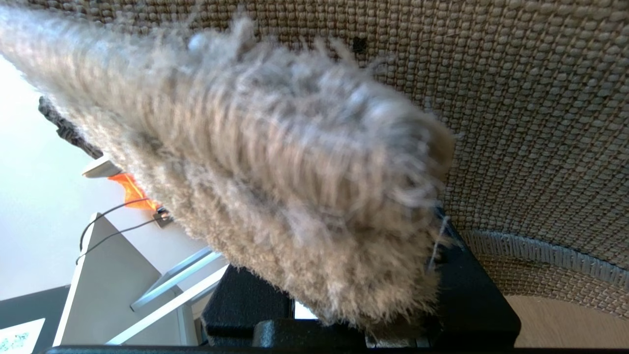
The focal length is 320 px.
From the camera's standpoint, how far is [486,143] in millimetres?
110
